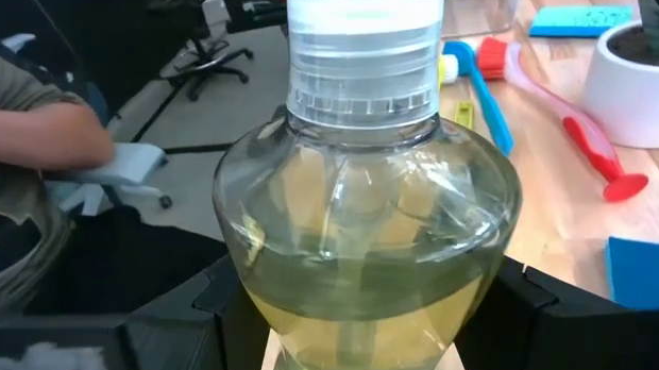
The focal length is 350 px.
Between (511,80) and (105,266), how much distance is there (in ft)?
2.145

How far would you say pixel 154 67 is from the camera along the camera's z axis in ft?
8.817

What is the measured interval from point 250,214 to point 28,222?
0.601 meters

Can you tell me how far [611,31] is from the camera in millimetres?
305

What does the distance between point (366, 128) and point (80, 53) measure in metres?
2.751

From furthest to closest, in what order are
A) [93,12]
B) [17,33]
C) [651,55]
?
[93,12] → [17,33] → [651,55]

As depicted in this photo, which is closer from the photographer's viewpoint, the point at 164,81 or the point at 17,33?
the point at 17,33

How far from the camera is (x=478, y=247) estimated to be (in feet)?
0.224

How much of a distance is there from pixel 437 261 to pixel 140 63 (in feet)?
9.972

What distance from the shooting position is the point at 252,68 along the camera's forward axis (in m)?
2.590

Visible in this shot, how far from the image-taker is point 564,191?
28.9 cm

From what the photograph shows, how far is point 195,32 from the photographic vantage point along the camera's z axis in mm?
2653

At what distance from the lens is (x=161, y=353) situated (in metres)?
0.042

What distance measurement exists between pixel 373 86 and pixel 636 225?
11.47 inches

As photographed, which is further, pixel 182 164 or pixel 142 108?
pixel 142 108

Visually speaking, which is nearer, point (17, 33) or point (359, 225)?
point (359, 225)

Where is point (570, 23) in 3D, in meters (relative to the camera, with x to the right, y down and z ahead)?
(0.314, -0.210, 0.447)

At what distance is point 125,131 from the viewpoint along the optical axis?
7.526 feet

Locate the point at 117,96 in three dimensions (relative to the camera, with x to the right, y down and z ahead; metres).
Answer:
(-1.505, -0.630, 2.419)

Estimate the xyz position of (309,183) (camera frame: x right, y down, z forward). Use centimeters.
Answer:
(-0.4, 0.0, 7.3)

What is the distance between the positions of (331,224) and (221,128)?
2147mm

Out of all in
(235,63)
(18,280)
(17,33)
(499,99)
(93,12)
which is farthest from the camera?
(235,63)

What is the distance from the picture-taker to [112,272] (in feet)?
1.835
